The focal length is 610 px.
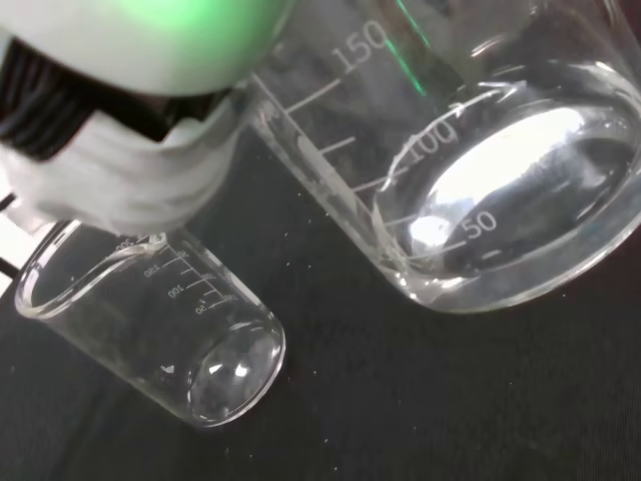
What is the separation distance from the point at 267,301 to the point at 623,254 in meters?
0.166

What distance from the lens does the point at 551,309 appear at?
216 mm

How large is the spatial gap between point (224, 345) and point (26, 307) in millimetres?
78

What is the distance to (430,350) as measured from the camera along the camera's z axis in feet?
0.762

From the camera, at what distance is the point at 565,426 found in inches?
7.31

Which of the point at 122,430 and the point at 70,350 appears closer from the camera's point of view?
the point at 122,430

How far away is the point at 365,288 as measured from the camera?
277 millimetres

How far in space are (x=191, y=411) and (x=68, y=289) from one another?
0.078 metres

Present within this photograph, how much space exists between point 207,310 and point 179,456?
7.0cm

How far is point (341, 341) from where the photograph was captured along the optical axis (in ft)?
0.860

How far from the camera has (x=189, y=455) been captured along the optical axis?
266 mm

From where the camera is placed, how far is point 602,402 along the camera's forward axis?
7.25 inches

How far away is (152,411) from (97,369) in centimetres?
7.4

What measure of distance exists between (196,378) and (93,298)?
0.059 metres

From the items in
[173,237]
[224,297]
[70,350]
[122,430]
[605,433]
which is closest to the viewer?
[605,433]

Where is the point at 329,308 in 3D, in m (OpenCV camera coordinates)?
(0.003, 0.031, 0.281)

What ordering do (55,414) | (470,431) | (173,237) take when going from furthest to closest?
(55,414) > (173,237) > (470,431)

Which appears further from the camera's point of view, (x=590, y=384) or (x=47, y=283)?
(x=47, y=283)

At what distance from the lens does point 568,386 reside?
19.4cm

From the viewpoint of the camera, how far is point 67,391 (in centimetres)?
35.9

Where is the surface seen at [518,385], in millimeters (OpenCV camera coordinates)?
(64, 47, 203)

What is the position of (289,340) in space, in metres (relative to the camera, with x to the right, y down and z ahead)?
(-0.015, 0.046, 0.281)

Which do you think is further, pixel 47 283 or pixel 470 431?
pixel 47 283
